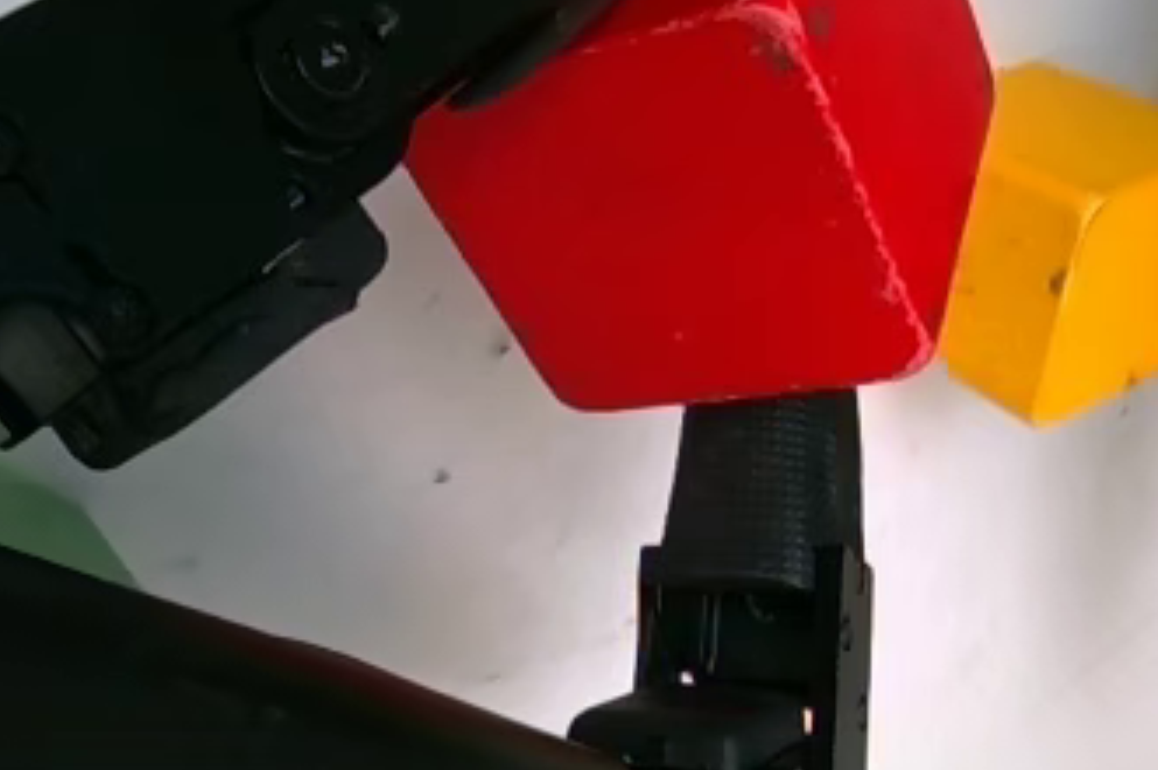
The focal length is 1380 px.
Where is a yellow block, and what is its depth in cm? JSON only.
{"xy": [1086, 239], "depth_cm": 23.2}
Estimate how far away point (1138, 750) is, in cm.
51.9
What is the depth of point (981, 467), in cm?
35.1
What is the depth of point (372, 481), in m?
0.242
